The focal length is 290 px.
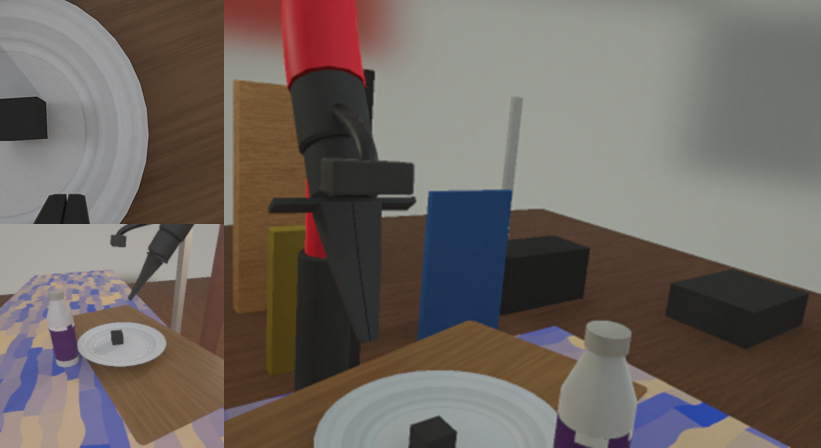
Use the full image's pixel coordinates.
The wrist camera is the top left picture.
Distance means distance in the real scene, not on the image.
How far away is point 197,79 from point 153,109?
0.04 meters

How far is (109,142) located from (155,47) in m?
0.08

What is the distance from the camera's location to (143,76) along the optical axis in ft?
0.75

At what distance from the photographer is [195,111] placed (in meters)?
0.23

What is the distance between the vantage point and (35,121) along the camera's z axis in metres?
0.19

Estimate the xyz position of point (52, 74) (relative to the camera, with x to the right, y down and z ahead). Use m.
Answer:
(-0.045, -0.029, 0.222)

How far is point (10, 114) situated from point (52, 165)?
0.168ft

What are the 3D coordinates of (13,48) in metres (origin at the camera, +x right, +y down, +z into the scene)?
(-0.076, -0.049, 0.223)

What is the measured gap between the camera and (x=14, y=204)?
21.2 cm

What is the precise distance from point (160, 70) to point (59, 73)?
0.258ft

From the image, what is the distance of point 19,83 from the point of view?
221 mm

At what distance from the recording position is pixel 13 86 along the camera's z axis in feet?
0.72

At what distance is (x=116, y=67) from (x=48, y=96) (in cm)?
5.6

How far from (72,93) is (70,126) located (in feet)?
0.08

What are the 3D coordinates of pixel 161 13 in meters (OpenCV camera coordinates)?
(0.040, -0.079, 0.233)

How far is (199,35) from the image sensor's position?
231 millimetres

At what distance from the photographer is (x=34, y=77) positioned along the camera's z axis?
22.2cm

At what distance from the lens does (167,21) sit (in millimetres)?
232

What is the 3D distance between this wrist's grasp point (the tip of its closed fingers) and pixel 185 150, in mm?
127
